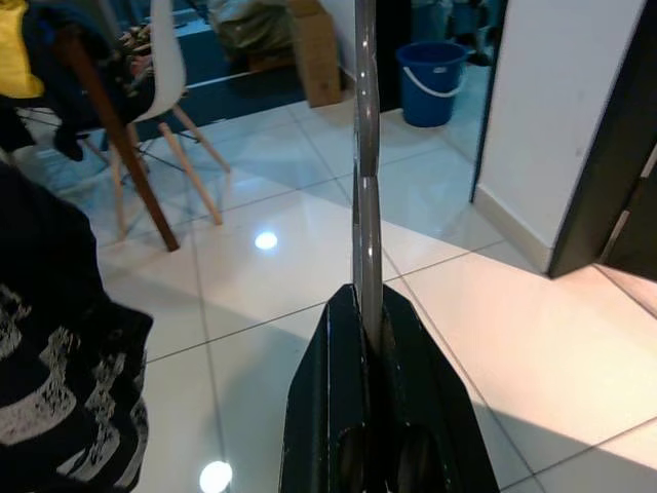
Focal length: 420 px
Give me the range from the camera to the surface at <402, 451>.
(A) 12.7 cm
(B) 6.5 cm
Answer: (B)
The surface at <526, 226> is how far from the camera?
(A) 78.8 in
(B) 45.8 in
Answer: (B)
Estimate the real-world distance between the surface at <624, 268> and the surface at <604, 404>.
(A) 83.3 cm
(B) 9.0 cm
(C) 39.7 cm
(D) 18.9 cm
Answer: (C)
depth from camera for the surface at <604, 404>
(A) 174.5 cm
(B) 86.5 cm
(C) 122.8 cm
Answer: (B)
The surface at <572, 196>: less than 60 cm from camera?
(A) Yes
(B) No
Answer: (B)
